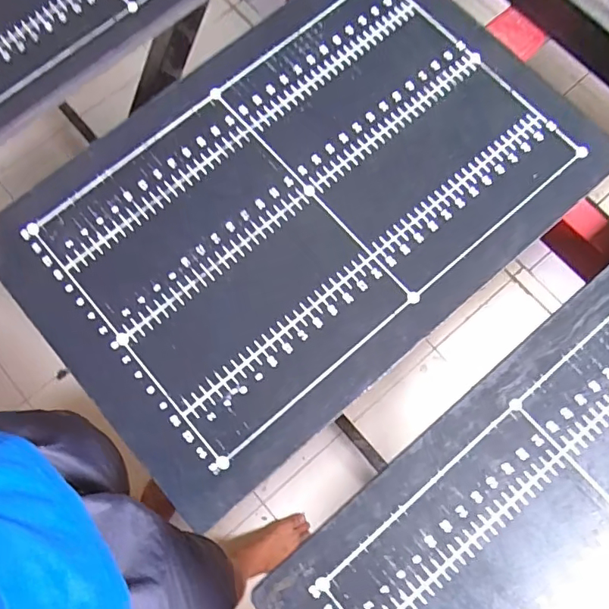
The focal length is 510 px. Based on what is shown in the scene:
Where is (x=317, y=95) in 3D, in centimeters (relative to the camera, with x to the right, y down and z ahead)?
(1.4, -23.6, 60.0)

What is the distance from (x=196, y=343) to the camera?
19.80 inches

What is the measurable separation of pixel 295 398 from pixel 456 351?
104.8 centimetres

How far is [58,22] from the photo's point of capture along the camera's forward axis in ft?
2.064

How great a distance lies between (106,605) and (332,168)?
480 mm

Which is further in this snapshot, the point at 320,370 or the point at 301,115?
the point at 301,115

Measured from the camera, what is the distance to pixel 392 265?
53.3 centimetres

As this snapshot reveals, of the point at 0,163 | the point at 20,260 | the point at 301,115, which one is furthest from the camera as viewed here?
the point at 0,163

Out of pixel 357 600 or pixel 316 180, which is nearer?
pixel 357 600

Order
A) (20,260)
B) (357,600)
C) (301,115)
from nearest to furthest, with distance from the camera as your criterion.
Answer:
(357,600) < (20,260) < (301,115)

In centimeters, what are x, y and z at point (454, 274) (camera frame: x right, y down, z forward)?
(15.3, -2.9, 53.1)

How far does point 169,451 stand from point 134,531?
0.432 ft

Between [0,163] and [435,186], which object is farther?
[0,163]

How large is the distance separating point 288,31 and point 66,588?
61.8cm

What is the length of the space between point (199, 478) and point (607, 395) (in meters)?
0.403

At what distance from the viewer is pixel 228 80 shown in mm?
592

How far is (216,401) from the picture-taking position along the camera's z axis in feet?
1.593

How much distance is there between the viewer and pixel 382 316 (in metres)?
0.512

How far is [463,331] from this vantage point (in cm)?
144.3

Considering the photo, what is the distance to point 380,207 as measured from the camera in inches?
21.57

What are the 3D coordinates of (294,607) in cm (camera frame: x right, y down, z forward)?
(-0.9, 27.2, 43.3)

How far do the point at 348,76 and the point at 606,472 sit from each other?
1.619ft

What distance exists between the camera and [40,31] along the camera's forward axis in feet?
2.075
